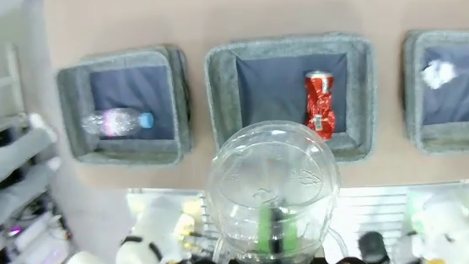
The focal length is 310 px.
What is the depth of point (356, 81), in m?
0.54
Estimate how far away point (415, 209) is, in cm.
77.4
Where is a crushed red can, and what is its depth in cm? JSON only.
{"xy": [319, 81], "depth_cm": 51.2}
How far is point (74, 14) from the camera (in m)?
0.57
